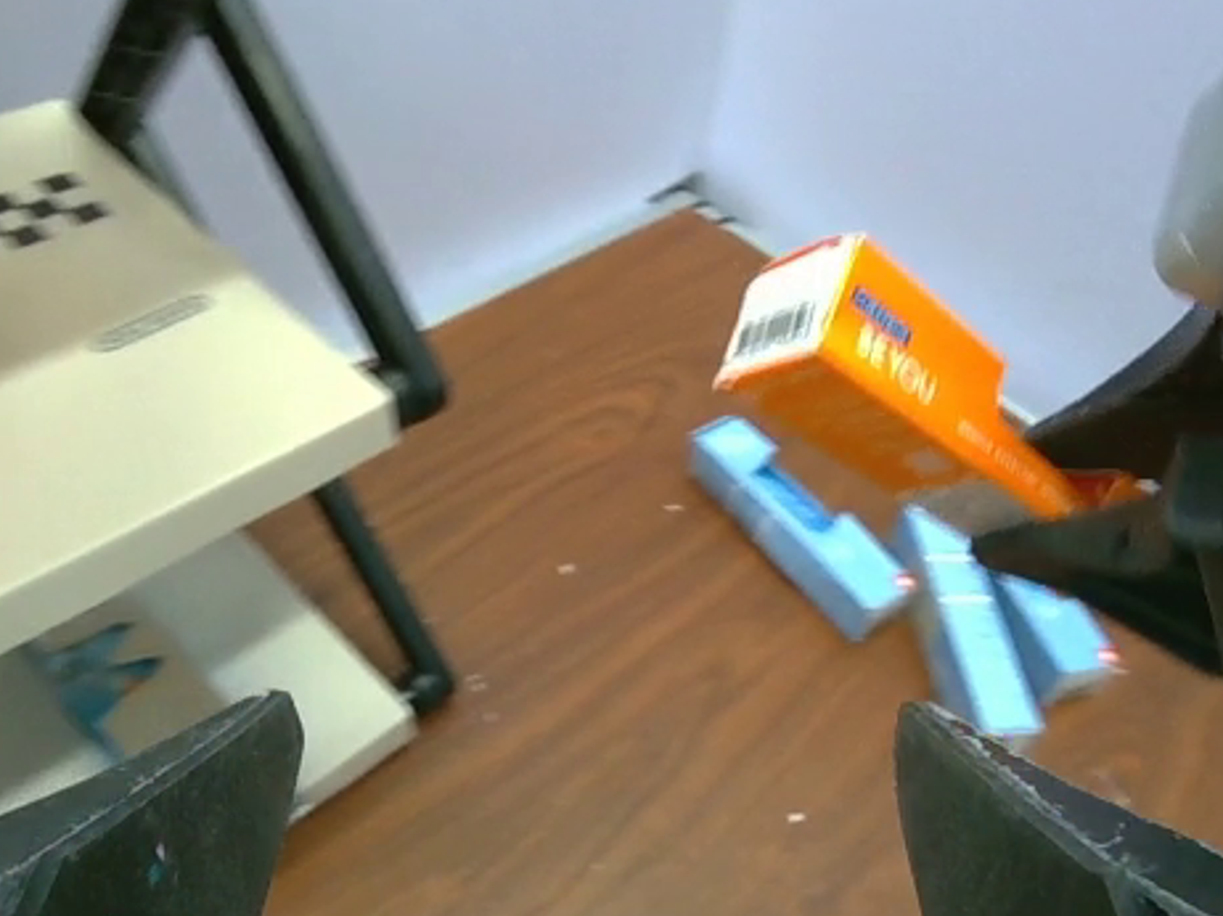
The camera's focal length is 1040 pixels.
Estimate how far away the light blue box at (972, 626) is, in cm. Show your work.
Actual size ≈ 4.7 cm
Opposite edges: (921, 646), (1000, 616)
Size in the image = √((1000 − 921)² + (646 − 616)²) = 85 px
Depth = focal length × actual size ÷ size in the image = 1040 × 4.7 ÷ 85 = 57.5 cm
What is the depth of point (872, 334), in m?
0.253
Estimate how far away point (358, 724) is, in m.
0.497
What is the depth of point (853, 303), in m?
0.248
